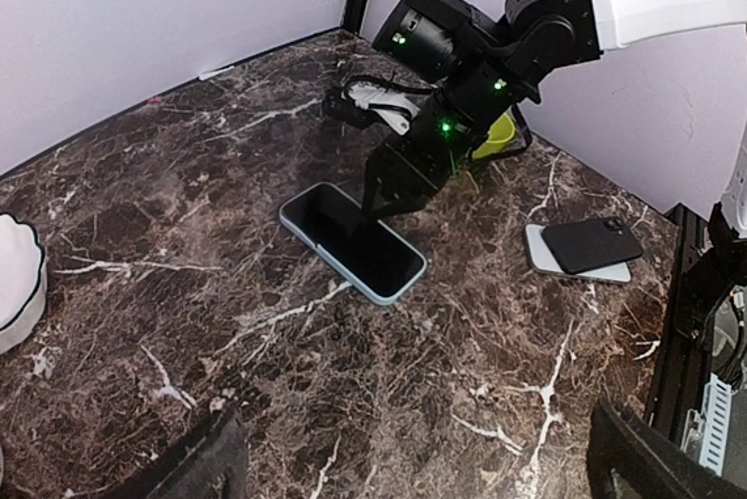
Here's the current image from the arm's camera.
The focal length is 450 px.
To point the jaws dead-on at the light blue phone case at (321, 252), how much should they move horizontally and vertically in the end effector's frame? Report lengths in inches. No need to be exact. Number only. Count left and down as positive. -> (3, 5)
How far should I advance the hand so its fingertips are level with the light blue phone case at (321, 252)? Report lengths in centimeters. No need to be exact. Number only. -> 31
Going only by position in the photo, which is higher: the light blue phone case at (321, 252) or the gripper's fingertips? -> the light blue phone case at (321, 252)
